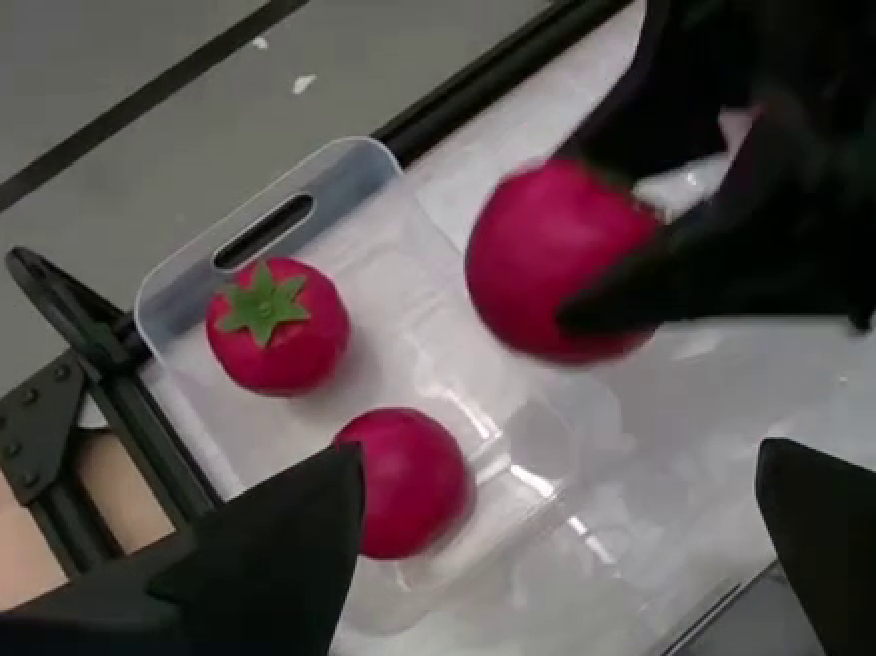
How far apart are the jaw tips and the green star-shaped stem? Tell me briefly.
The gap between the jaw tips and the green star-shaped stem is about 227 millimeters.
